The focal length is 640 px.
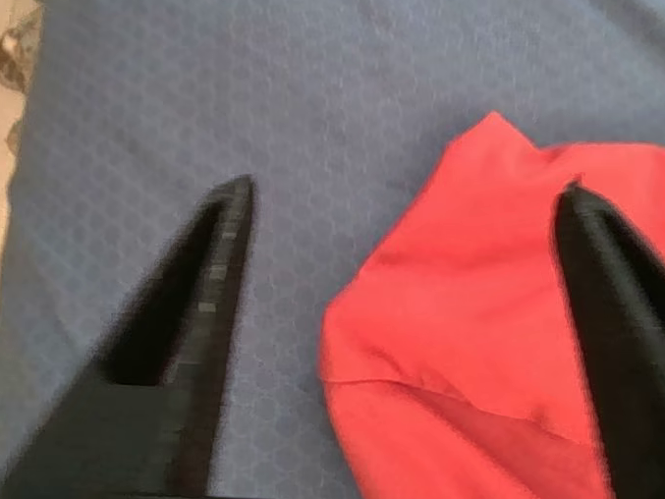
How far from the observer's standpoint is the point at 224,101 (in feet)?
0.692

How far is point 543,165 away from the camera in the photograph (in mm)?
203

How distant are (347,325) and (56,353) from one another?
0.289ft

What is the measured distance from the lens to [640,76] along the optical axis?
0.228 m

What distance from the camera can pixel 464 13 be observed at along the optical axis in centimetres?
22.8

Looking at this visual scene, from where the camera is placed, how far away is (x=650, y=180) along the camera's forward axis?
0.204 m

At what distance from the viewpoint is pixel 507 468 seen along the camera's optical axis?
0.561 feet

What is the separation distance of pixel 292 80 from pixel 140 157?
0.056m

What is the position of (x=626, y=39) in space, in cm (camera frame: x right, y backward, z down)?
(11.0, -23.2, -7.9)

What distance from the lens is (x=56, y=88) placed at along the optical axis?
0.222 m

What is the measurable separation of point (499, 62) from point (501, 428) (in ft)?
0.412

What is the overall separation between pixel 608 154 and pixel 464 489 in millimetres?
114

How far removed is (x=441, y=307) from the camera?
0.181m

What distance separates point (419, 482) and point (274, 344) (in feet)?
0.182

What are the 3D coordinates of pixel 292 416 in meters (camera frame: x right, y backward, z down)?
(-0.011, -0.183, 0.047)

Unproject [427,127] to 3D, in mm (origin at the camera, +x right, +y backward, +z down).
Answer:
(32, -213, -41)

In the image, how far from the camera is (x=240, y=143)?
0.206 metres

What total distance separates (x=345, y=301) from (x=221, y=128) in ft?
0.234
